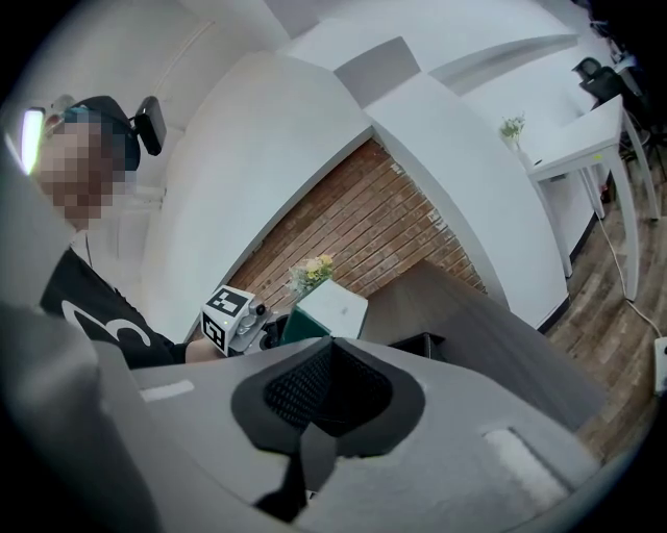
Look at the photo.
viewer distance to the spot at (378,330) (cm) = 47.1
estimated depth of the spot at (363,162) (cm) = 72.6
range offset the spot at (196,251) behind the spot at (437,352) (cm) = 80.6
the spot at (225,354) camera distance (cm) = 18.5
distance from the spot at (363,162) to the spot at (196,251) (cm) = 132.7
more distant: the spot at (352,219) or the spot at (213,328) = spot at (352,219)
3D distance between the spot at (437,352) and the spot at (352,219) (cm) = 70.9
